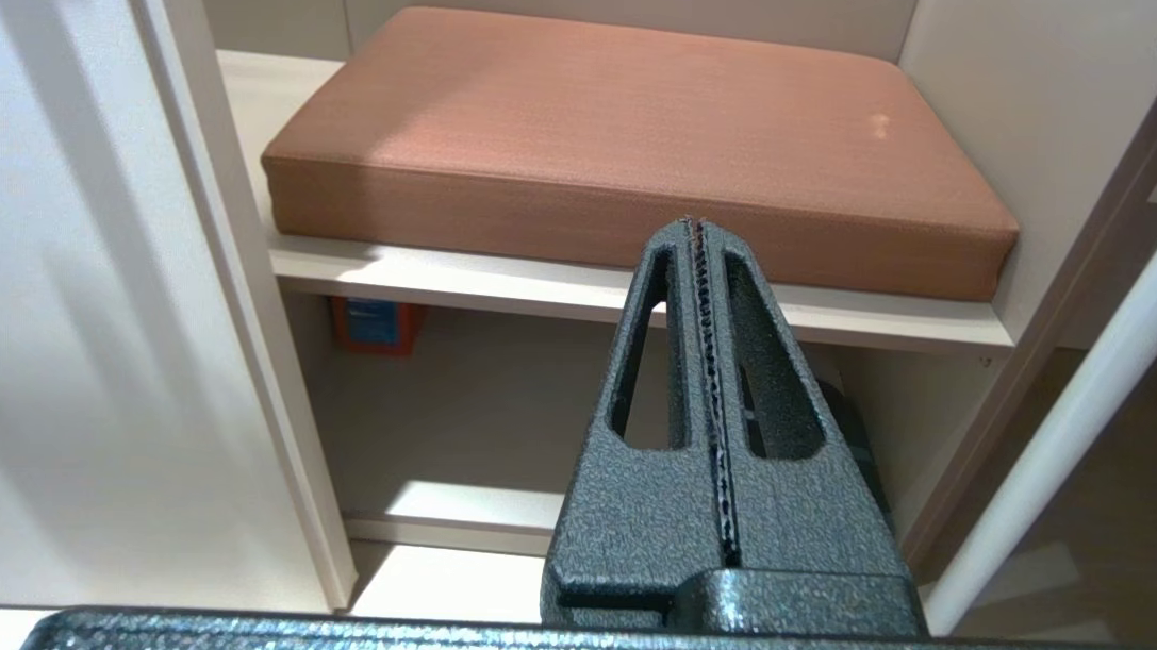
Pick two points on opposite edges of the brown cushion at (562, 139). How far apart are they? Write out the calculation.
Physical span ≈ 66.0 cm
Edge pixels: (297, 114), (985, 181)
Apparent span = √((985 − 297)² + (181 − 114)²) = 691 px
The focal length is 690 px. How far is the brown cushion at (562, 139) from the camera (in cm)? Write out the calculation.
Depth = focal length × physical span ÷ apparent span = 690 × 66.0 ÷ 691 = 65.9 cm
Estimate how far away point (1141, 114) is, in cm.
48.3
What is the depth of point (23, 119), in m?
0.412
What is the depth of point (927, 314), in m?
0.630
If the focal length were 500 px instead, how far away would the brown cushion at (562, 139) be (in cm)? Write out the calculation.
Depth = focal length × physical span ÷ apparent span = 500 × 66.0 ÷ 691 = 47.8 cm
